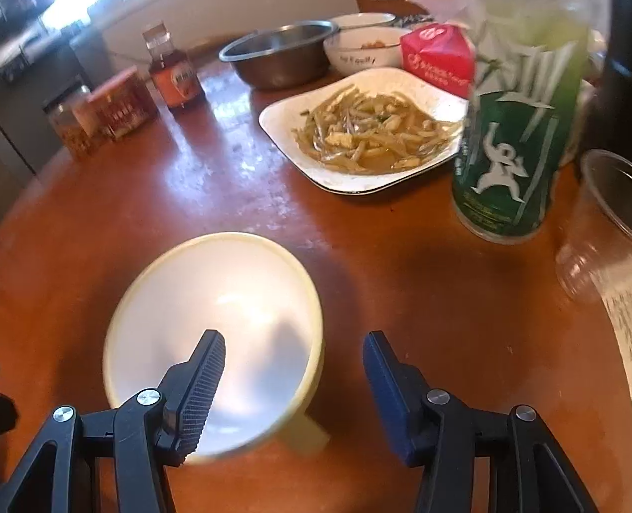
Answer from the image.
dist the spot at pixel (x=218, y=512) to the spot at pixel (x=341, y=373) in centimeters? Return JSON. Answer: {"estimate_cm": 10.3}
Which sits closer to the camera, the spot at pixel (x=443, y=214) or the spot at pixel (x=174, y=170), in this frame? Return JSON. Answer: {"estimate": "spot at pixel (x=443, y=214)"}
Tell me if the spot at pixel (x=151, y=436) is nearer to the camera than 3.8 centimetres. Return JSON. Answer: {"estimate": false}
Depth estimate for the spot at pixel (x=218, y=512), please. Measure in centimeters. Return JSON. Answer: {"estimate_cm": 11.2}
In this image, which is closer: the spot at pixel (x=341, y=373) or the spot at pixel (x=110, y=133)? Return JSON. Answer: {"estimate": "spot at pixel (x=341, y=373)"}
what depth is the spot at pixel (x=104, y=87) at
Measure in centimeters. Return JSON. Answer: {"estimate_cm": 36.3}
